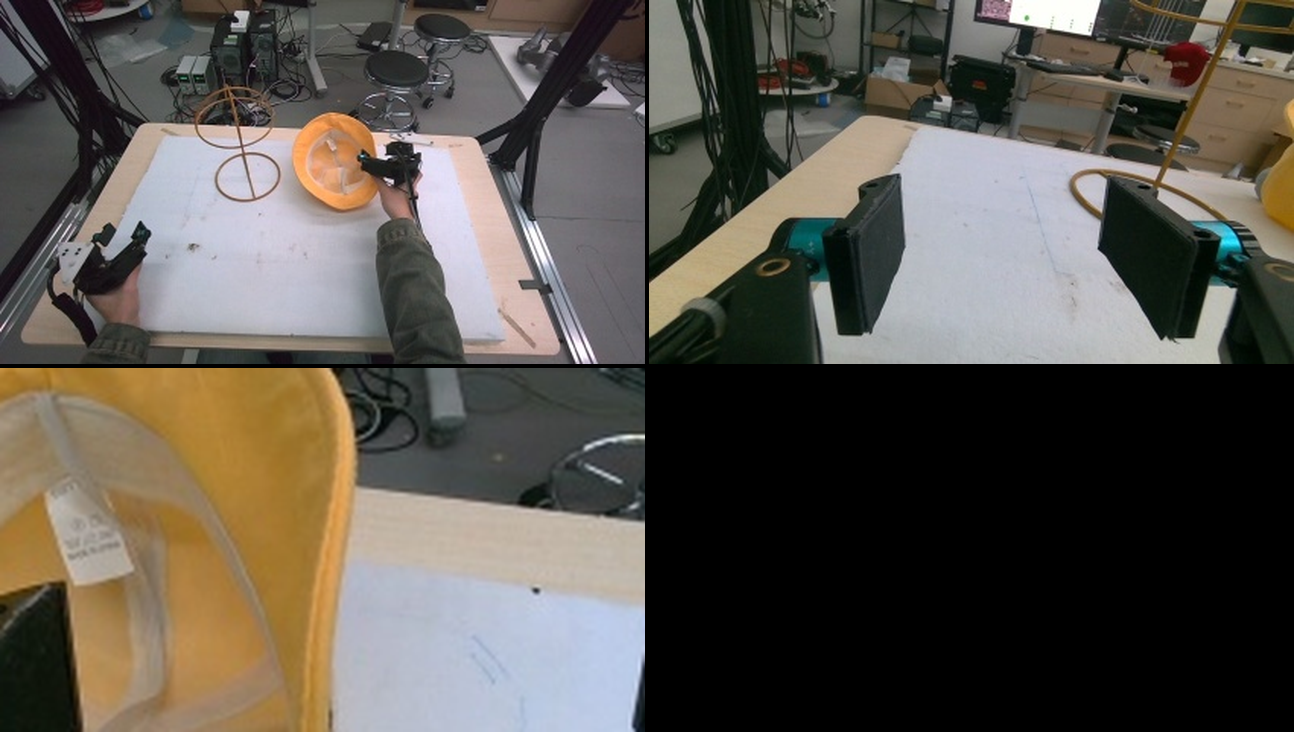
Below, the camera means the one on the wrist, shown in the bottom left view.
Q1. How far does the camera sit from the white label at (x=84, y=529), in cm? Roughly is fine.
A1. 21 centimeters.

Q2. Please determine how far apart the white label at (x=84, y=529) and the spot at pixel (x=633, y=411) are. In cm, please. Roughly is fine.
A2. 165 centimeters.

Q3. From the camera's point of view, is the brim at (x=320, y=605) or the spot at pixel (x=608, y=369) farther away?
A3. The spot at pixel (x=608, y=369).

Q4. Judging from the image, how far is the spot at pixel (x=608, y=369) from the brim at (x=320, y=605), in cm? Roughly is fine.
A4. 95 centimeters.

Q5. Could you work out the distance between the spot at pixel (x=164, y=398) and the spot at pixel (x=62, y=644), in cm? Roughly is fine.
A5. 8 centimeters.

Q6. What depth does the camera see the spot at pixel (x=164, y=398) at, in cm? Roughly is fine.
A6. 16 centimeters.

